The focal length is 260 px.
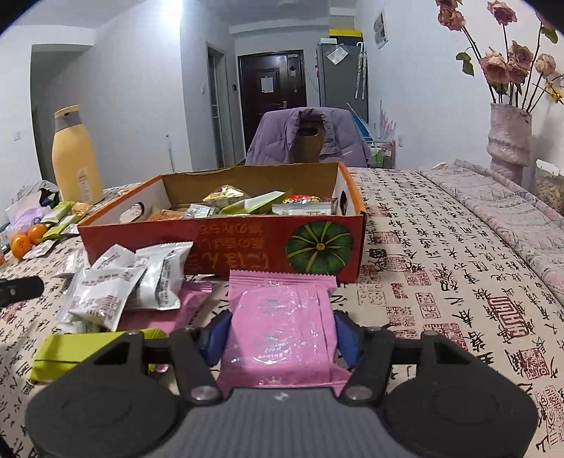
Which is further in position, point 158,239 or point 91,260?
point 91,260

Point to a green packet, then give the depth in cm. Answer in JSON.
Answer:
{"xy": [88, 346], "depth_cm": 13.6}

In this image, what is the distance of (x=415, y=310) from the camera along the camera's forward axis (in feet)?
0.662

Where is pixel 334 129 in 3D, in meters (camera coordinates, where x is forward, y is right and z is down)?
(1.099, 0.239, -0.578)

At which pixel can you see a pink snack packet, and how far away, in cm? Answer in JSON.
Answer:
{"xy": [282, 317], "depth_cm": 13.2}

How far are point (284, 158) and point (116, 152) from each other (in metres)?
2.633

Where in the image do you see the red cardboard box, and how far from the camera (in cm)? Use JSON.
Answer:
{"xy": [225, 246], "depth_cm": 23.4}

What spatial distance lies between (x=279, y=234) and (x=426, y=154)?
4.712 feet

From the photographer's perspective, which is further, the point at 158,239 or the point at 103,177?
the point at 103,177

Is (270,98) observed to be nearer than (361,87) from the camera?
No

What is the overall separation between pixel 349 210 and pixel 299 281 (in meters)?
0.142

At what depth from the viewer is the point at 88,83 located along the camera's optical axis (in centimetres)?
209.8

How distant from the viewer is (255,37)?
343.7 cm

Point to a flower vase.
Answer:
(509, 140)

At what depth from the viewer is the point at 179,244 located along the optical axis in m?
0.228

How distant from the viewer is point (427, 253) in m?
0.279

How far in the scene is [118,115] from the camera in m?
2.350

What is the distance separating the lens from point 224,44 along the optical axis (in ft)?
10.340

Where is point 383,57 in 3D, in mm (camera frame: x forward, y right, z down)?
(1673, 871, -1715)

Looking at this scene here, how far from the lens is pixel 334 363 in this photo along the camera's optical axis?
0.109m

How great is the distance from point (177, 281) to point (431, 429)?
0.199 metres
